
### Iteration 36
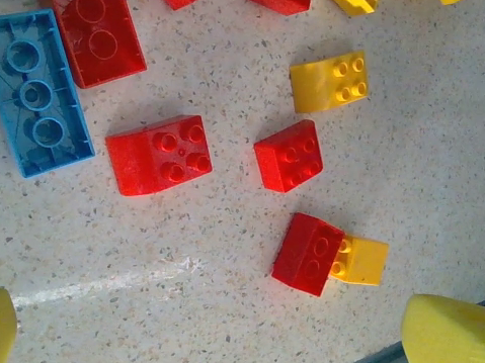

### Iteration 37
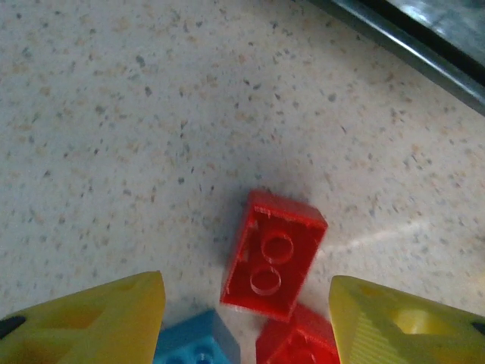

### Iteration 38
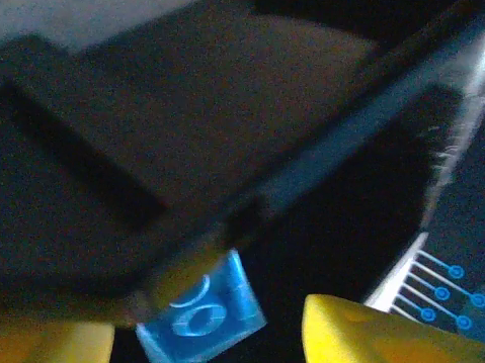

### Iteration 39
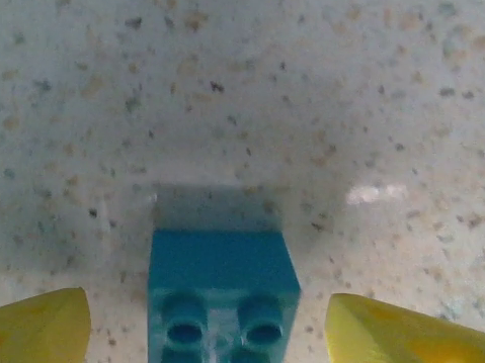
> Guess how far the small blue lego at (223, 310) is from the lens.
Around 3 inches
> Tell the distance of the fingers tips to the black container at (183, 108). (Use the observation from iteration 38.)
Around 2 inches
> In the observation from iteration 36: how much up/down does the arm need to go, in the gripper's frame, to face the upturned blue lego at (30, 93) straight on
Up by 1 inch
